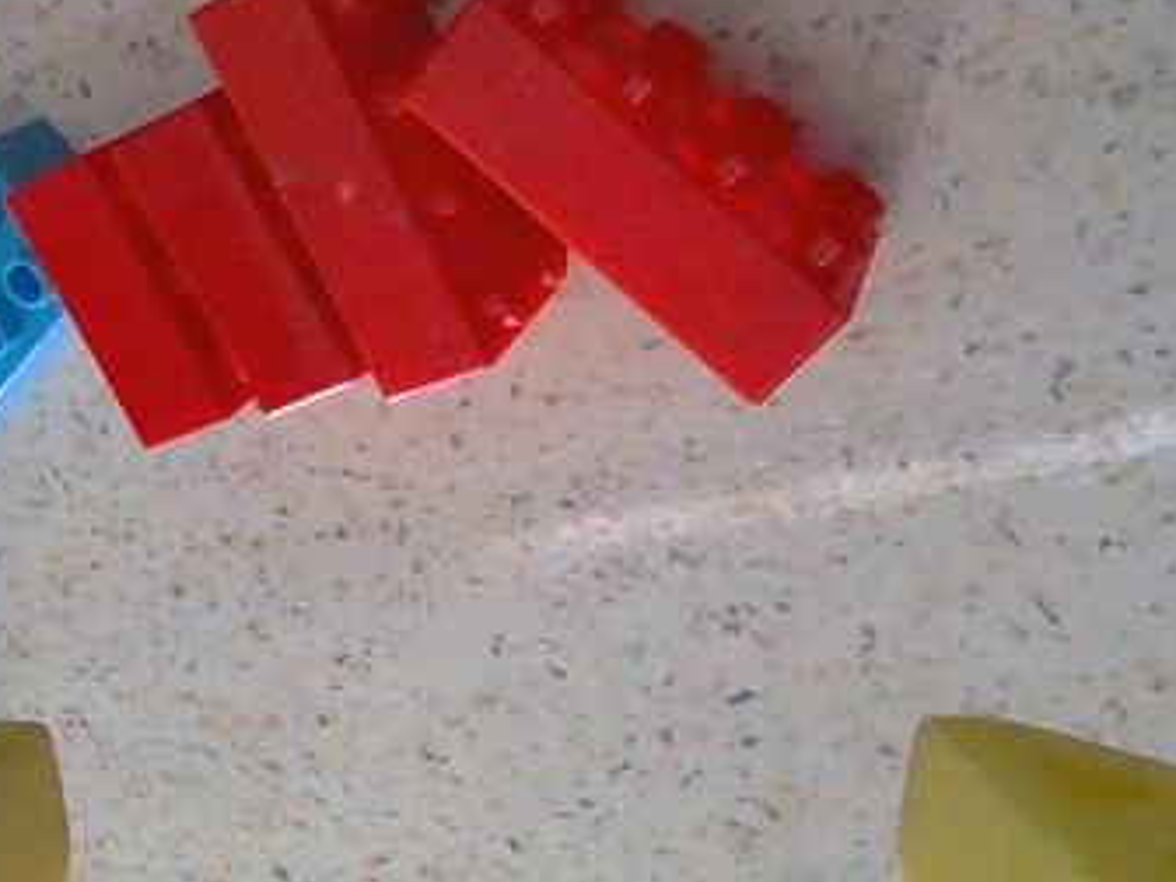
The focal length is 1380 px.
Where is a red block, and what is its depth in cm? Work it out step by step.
Pixel: (677, 187)
Edge pixels: (474, 5), (843, 322)
Size in the image = √((843 − 474)² + (322 − 5)²) = 486 px
Actual size ≈ 6.2 cm
Depth = focal length × actual size ÷ size in the image = 1380 × 6.2 ÷ 486 = 17.6 cm
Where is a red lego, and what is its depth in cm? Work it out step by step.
Pixel: (110, 267)
Edge pixels: (55, 170), (202, 429)
Size in the image = √((202 − 55)² + (429 − 170)²) = 298 px
Actual size ≈ 4.7 cm
Depth = focal length × actual size ÷ size in the image = 1380 × 4.7 ÷ 298 = 21.8 cm
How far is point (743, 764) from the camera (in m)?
0.243
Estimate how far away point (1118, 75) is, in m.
0.178
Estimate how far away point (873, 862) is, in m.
0.240
